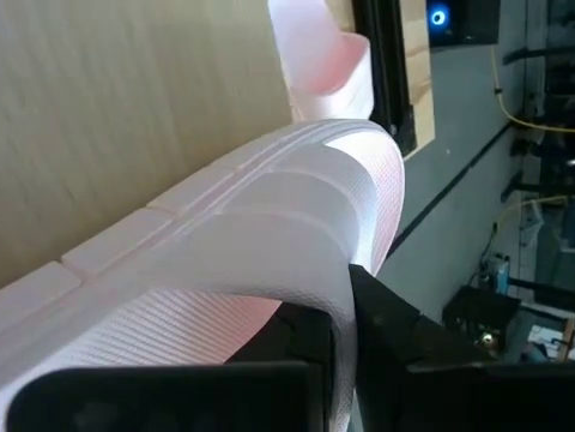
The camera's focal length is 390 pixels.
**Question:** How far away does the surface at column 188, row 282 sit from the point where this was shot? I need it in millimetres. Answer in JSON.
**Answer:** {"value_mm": 94}

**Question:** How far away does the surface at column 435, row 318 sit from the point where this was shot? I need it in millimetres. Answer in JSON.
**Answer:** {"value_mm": 2892}

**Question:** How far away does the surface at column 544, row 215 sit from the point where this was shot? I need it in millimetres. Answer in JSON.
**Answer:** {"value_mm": 3844}

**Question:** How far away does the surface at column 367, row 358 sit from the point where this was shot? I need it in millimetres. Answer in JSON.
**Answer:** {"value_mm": 78}

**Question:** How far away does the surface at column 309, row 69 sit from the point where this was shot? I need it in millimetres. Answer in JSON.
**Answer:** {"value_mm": 349}

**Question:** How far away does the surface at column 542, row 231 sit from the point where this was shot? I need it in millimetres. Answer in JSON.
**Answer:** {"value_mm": 3862}

